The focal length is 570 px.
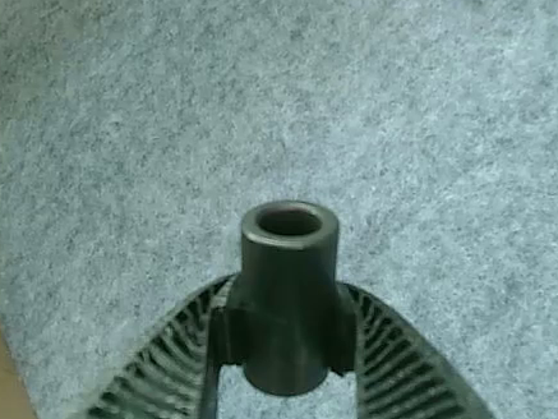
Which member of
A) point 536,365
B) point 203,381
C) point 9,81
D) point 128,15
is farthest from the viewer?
point 9,81

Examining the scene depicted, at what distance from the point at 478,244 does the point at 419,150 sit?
1.59 inches

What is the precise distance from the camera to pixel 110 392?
0.295 feet

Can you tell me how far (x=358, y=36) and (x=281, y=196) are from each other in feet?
0.237

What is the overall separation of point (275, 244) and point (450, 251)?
0.341ft

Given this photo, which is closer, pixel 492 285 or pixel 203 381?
pixel 203 381

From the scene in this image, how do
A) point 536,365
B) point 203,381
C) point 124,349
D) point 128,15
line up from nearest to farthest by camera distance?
point 203,381 < point 536,365 < point 124,349 < point 128,15

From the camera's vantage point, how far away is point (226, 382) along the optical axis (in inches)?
8.41

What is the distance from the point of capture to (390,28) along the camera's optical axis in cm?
22.3

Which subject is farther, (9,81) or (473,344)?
(9,81)

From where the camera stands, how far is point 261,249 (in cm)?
10.1

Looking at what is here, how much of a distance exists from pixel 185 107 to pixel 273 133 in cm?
5.1

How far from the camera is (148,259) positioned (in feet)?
0.815

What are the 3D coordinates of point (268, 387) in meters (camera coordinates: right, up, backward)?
(-0.002, -0.034, -0.114)

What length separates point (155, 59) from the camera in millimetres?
284

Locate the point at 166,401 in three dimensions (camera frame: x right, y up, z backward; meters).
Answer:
(-0.017, -0.029, -0.090)

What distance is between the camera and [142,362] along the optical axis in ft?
0.314

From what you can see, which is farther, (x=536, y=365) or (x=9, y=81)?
(x=9, y=81)

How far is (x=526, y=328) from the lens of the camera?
0.554ft

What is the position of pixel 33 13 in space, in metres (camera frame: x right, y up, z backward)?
(-0.144, 0.115, -0.347)

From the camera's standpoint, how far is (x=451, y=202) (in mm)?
191

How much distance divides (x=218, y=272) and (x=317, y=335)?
0.123 meters

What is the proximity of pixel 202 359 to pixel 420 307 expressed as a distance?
0.347 feet
